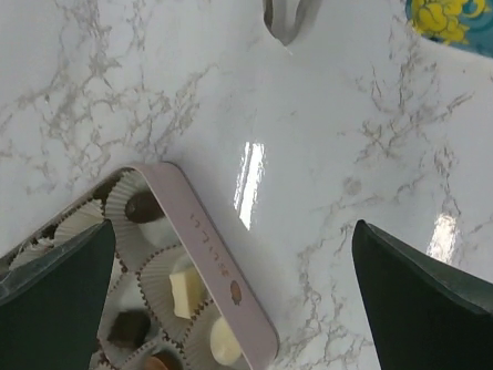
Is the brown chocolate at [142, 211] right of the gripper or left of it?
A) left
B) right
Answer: A
